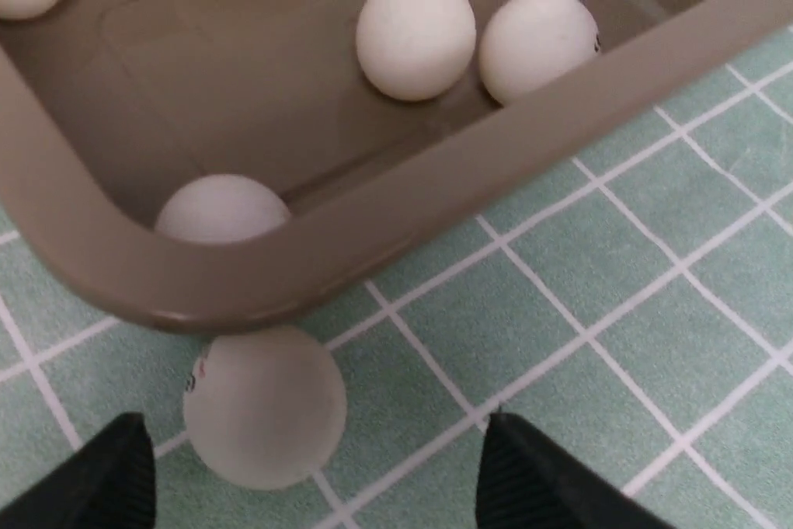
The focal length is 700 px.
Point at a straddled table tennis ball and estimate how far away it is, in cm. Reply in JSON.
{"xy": [264, 398], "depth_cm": 16.0}
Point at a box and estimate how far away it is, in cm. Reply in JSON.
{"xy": [116, 98], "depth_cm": 23.8}
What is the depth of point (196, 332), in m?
0.110
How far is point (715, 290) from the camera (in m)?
0.238
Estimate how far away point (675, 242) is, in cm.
24.5
